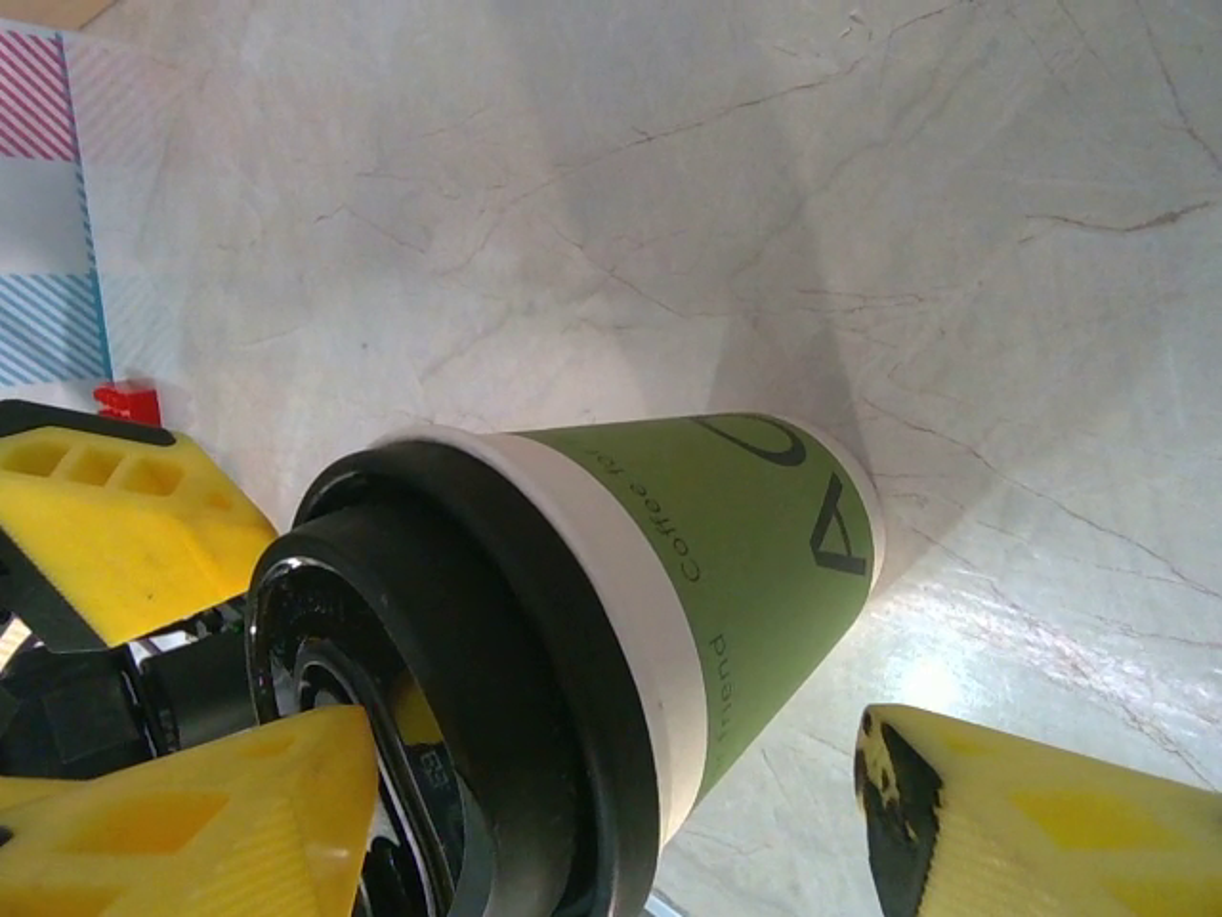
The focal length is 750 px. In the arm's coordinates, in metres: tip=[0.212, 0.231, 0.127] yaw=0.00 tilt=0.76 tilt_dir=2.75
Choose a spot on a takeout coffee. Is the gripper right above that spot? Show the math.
Takeout coffee: at (745, 554)
Spot straight below the gripper: (614, 744)
Error right in the image ≈ -0.008 m (measured in the arm's xy plane; from this camera angle, the point appears right of the landing spot)
Error up in the image ≈ 0.012 m
Image right, in the arm's axes = (cos(yaw), sin(yaw)) = (cos(0.00), sin(0.00)) = (1.000, 0.000)
Image up, in the arm's axes = (-sin(yaw), cos(yaw)) = (0.000, 1.000)
Move = error right × image right + error up × image up = -0.008 × (1.000, 0.000) + 0.012 × (0.000, 1.000) = (-0.008, 0.012) m
Target = tip + move = (0.212, 0.231) + (-0.008, 0.012) = (0.204, 0.243) m
Distance to move = √((-0.008)² + 0.012²) = 0.014 m
Lined up (within 0.02 m)? 0.014 < 0.02, so yes
